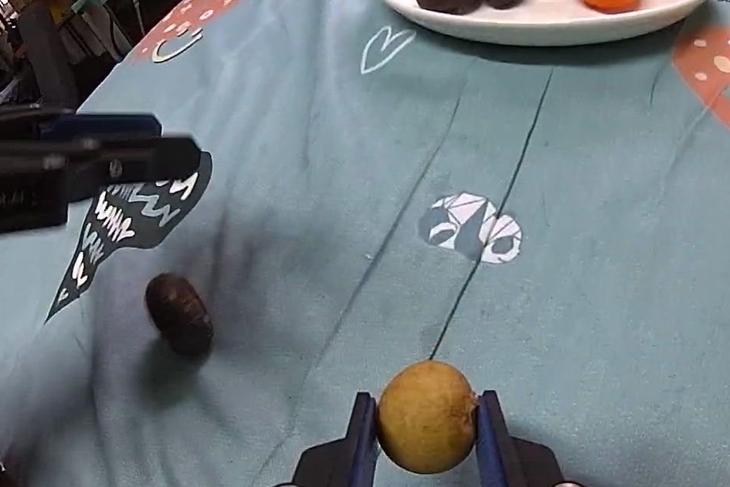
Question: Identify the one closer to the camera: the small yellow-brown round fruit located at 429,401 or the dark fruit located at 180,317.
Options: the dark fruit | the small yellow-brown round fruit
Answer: the small yellow-brown round fruit

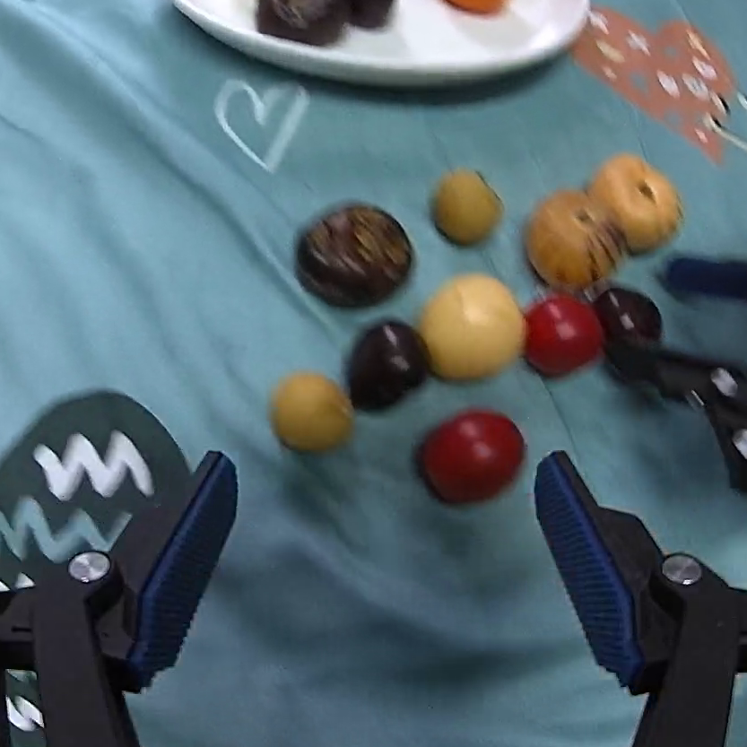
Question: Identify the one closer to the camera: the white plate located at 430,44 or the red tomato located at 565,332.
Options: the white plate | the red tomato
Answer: the red tomato

